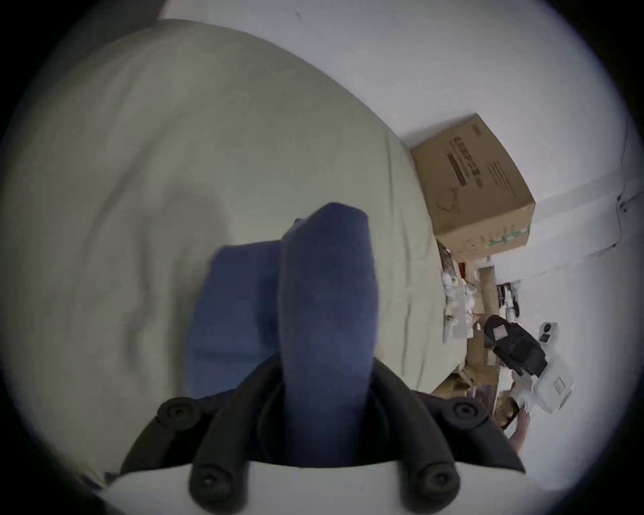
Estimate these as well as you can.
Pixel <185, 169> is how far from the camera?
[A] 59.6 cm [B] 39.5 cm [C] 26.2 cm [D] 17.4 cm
[D]

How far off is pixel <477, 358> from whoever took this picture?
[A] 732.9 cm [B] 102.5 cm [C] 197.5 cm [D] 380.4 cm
[B]

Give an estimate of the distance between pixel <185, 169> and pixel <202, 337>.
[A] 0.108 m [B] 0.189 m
[B]

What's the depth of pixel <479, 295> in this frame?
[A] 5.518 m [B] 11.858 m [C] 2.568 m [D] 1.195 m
[D]

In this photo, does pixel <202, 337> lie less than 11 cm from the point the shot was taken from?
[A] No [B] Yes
[A]

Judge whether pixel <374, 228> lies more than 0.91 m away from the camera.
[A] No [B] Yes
[A]

